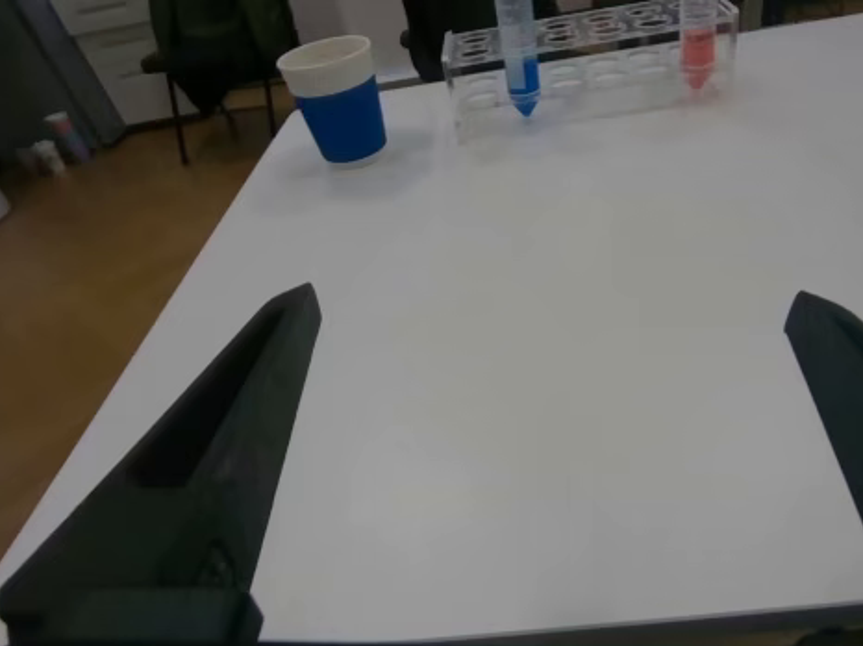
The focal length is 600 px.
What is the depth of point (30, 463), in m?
1.328
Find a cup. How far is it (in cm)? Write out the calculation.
Position in the image: (328, 71)
Edges: (321, 41), (343, 165)
Apparent size = √((343 - 321)² + (165 - 41)²) = 126 px
Actual size ≈ 10.5 cm
Distance = focal length × actual size / apparent size = 600 × 10.5 / 126 = 50.0 cm
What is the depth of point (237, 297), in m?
0.399
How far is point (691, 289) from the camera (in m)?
0.338
